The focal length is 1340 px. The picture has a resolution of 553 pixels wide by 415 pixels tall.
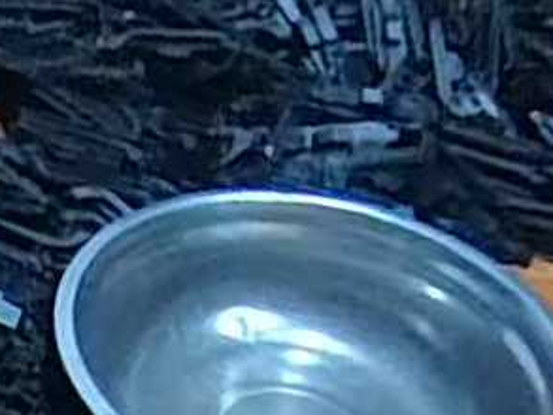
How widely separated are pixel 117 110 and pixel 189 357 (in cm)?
18.9

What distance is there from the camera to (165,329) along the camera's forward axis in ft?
1.956

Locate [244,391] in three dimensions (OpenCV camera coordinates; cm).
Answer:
(-1.4, 7.9, 58.5)

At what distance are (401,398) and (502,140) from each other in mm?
223

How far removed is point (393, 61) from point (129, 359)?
0.284m

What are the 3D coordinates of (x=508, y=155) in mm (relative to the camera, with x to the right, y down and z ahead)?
(126, -29, 760)

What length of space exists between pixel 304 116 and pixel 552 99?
0.629ft

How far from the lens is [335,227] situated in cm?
62.4

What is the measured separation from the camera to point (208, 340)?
601 mm

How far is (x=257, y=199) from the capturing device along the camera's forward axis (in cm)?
62.2

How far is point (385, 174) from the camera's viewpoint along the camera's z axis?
2.317 feet

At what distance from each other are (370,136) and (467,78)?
0.378 ft

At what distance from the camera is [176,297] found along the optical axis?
601mm

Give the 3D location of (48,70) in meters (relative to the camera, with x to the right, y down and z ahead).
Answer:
(-0.127, -0.076, 0.741)

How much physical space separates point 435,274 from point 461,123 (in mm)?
173

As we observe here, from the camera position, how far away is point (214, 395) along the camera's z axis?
0.579 m

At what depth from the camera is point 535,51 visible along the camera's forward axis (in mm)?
888

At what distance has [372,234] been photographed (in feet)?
2.048
